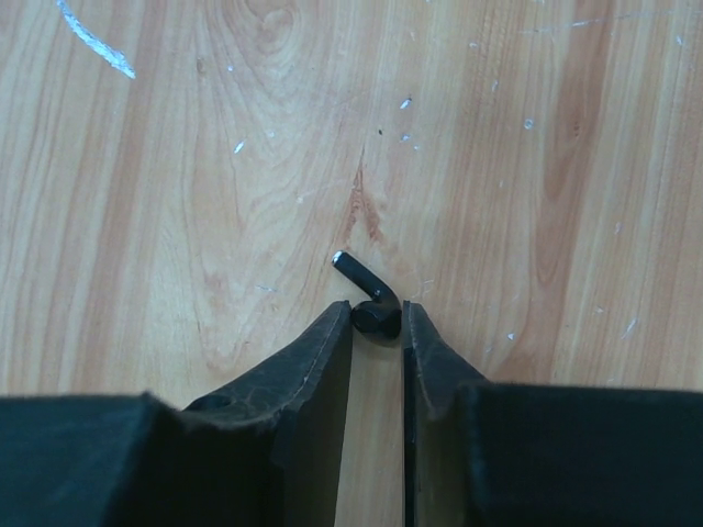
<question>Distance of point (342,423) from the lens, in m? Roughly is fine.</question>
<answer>~0.14 m</answer>
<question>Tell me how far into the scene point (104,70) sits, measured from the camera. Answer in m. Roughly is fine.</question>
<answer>~0.15 m</answer>
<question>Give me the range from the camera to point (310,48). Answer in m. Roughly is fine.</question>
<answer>~0.15 m</answer>
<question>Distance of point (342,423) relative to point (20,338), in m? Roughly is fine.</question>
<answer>~0.11 m</answer>
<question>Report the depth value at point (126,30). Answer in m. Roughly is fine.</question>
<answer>~0.15 m</answer>
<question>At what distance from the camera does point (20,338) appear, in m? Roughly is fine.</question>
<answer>~0.16 m</answer>
